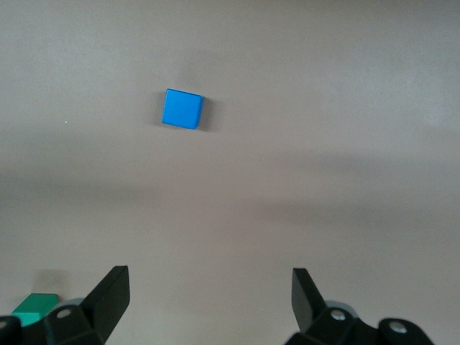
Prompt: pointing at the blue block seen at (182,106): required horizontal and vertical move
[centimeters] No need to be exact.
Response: 6 cm to the left, 13 cm up

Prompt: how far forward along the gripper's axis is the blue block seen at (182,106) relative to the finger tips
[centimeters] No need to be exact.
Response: 24 cm

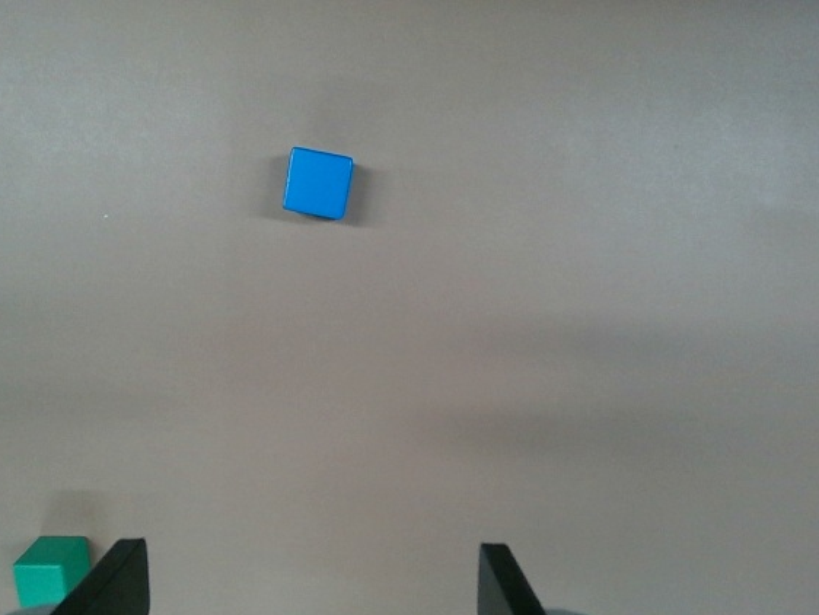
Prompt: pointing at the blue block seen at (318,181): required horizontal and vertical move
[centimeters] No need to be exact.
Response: 2 cm to the left, 16 cm up

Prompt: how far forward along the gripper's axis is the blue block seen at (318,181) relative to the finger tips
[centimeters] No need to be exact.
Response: 30 cm

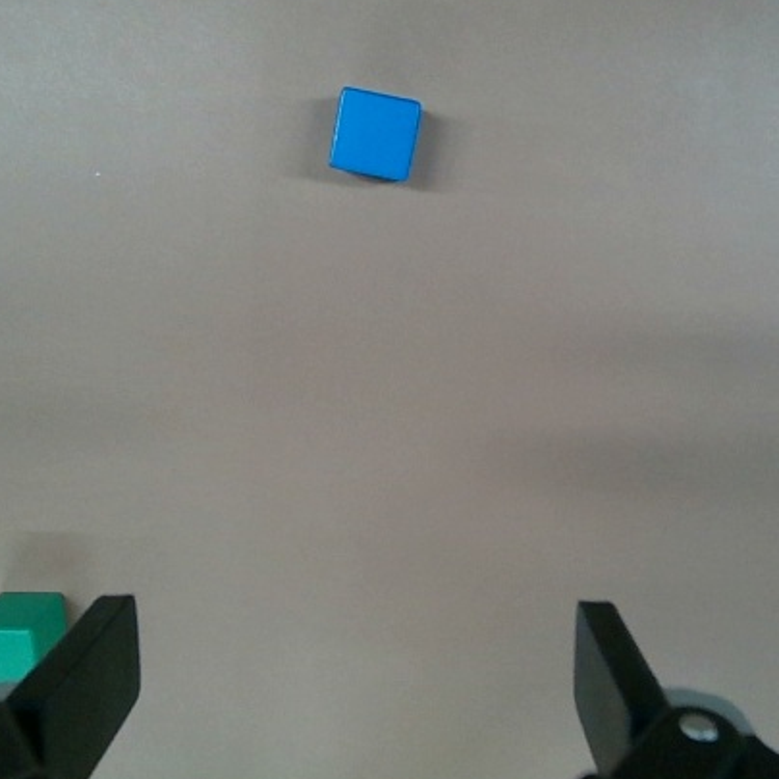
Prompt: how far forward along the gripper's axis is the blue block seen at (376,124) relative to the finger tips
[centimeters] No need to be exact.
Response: 31 cm

